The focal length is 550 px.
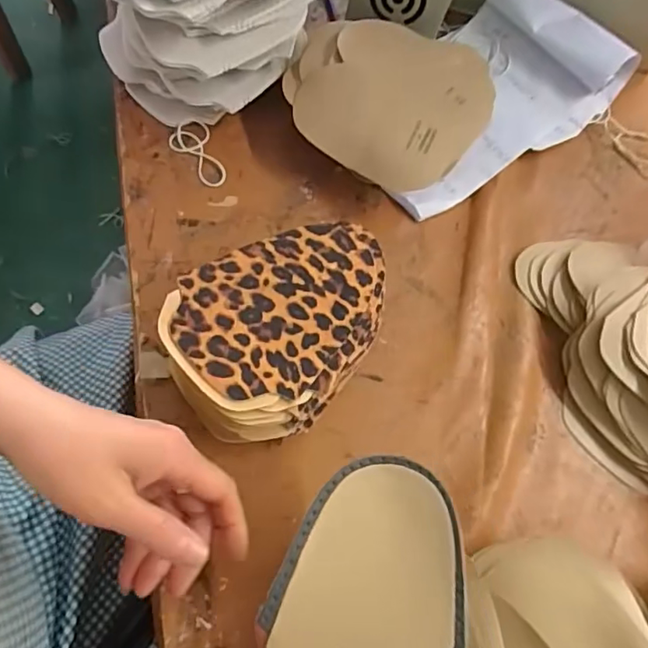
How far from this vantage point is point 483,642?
31.3cm

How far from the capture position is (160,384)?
0.381 metres

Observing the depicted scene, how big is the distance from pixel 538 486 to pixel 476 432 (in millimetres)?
54

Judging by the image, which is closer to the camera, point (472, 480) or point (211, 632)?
point (211, 632)

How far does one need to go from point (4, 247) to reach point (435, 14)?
3.234ft

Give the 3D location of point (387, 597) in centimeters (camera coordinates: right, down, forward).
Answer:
(3.2, 14.4, 29.2)

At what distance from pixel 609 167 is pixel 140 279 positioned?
16.39 inches

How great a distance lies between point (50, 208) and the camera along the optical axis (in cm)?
116.4

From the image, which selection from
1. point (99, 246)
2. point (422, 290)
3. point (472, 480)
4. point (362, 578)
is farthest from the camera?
point (99, 246)

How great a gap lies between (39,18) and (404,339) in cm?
140.4

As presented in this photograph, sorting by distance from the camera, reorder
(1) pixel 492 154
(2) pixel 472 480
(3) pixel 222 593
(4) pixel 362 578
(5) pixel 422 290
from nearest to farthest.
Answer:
1. (4) pixel 362 578
2. (3) pixel 222 593
3. (2) pixel 472 480
4. (5) pixel 422 290
5. (1) pixel 492 154

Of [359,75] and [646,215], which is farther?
[646,215]

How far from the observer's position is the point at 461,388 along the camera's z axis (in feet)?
1.331

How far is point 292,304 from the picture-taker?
1.113 feet

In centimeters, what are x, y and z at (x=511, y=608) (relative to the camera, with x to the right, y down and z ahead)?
(10.4, 16.0, 31.7)

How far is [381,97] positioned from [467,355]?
0.210 m

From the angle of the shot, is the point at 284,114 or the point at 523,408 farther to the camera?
the point at 284,114

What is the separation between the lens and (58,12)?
4.291 feet

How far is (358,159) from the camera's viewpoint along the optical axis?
43.0cm

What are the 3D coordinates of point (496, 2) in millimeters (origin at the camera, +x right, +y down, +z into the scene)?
(154, -290, 515)

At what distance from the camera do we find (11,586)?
1.007 feet

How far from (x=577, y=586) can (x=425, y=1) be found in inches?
18.06

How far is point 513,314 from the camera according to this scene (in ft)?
1.429
